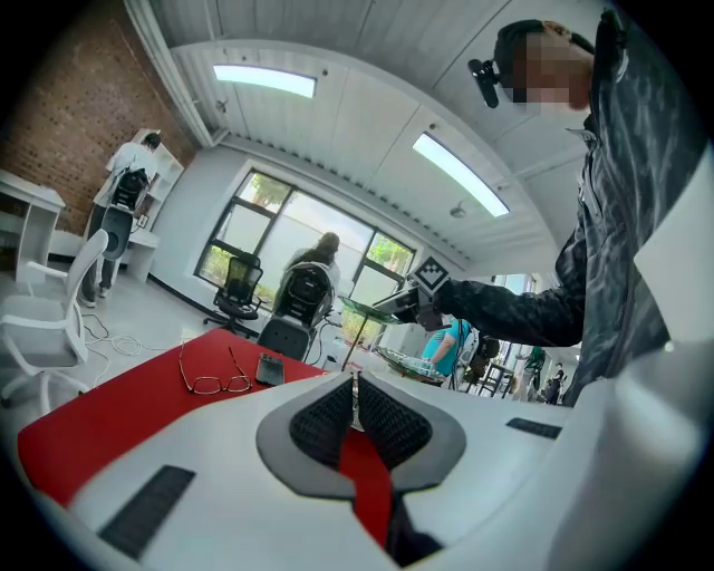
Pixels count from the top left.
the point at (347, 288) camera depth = 2.51 m
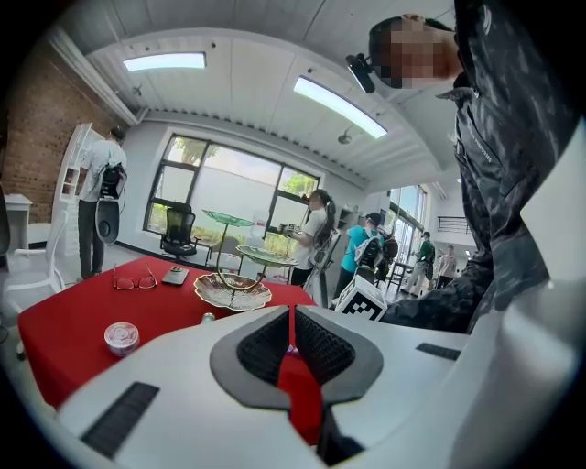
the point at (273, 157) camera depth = 2.74 m
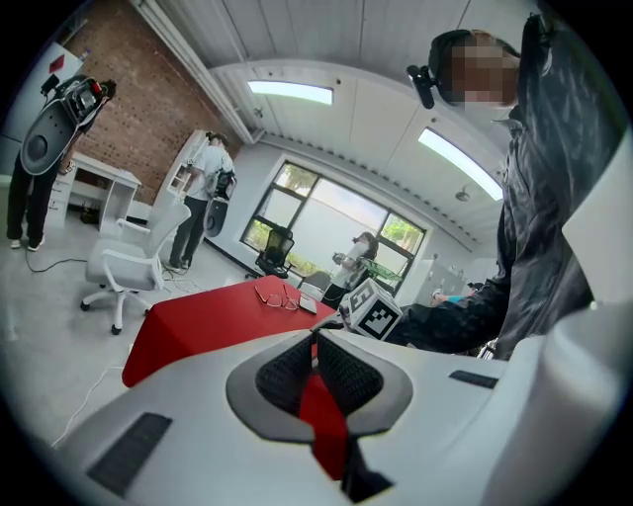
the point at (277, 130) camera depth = 2.64 m
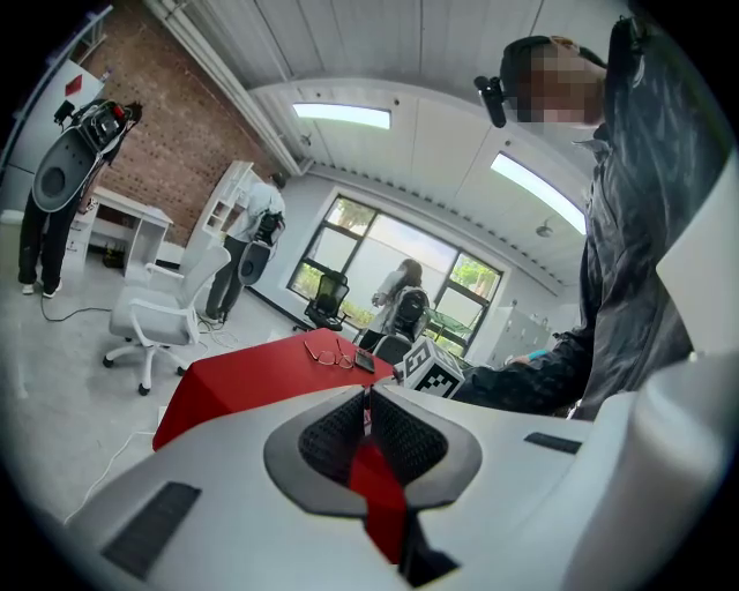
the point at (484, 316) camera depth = 2.79 m
